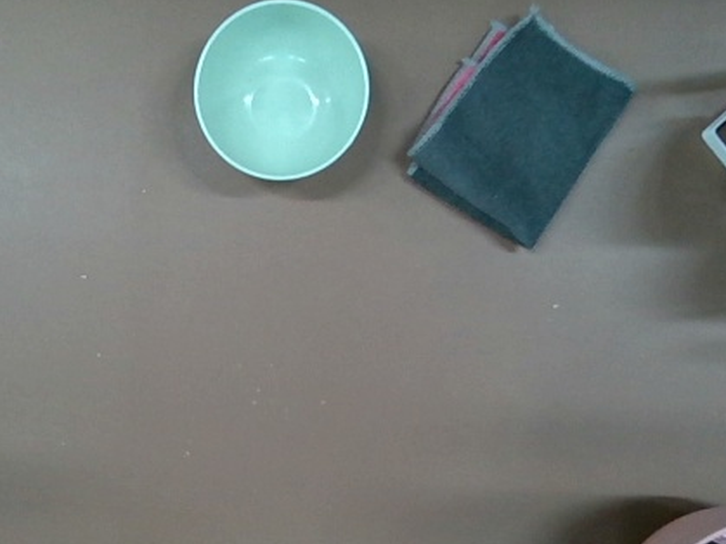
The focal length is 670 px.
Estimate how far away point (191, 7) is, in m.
0.503
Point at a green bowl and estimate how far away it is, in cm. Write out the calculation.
Location: (281, 77)
Endpoints: (194, 89), (368, 89)
Apparent size = 368 - 194 = 174 px
True size ≈ 12.0 cm
Depth = focal length * true size / apparent size = 670 * 12.0 / 174 = 46.2 cm
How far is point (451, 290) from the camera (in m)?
0.521
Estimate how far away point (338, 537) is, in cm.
55.0
